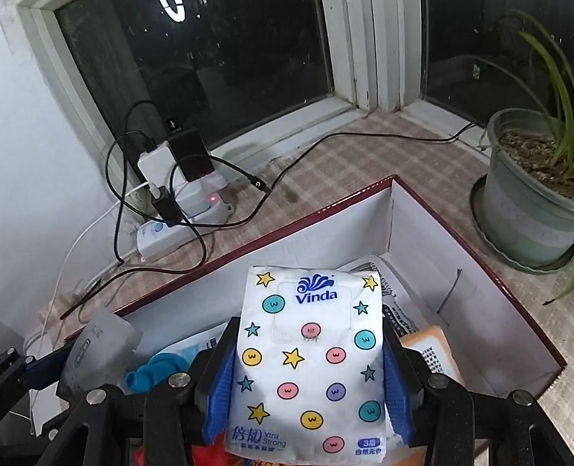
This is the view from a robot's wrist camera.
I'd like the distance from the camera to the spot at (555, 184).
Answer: 19 centimeters.
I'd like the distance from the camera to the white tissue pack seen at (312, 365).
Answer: 9 centimeters.
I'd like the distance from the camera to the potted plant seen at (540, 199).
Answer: 17 centimeters.
